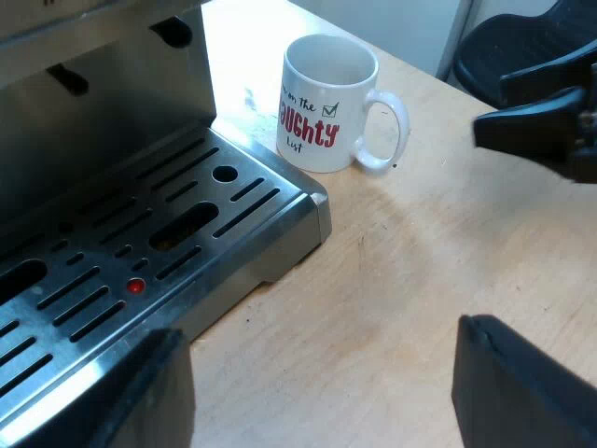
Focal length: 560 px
I'm wondering whether the white ceramic mug at pixel (328, 95) is less wide than 0.04 m. Answer yes or no.
No.
Which is the more faraway one, the white ceramic mug at pixel (328, 95) or the brushed-steel espresso machine at pixel (142, 223)?
Farther: the white ceramic mug
What is the distance between the white ceramic mug at pixel (328, 95) and the brushed-steel espresso machine at pixel (142, 223), measured point to point?
roughly 0.181 m
